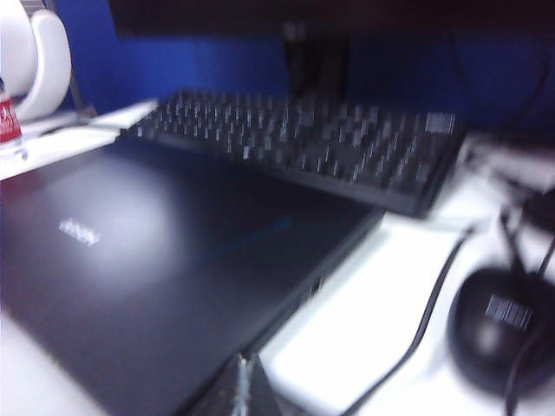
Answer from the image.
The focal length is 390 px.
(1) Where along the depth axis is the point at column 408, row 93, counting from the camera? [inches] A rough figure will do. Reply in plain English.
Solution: In this image, the depth of the point at column 408, row 93 is roughly 23 inches.
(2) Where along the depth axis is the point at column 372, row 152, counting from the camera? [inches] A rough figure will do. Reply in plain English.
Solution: In this image, the depth of the point at column 372, row 152 is roughly 16 inches.
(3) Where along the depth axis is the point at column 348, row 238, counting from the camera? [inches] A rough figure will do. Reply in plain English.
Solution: In this image, the depth of the point at column 348, row 238 is roughly 11 inches.
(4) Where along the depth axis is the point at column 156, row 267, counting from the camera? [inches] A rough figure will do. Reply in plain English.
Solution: In this image, the depth of the point at column 156, row 267 is roughly 10 inches.
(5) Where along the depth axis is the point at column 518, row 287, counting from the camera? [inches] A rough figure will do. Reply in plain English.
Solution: In this image, the depth of the point at column 518, row 287 is roughly 9 inches.
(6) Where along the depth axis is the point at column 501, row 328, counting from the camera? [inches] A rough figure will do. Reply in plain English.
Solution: In this image, the depth of the point at column 501, row 328 is roughly 8 inches.
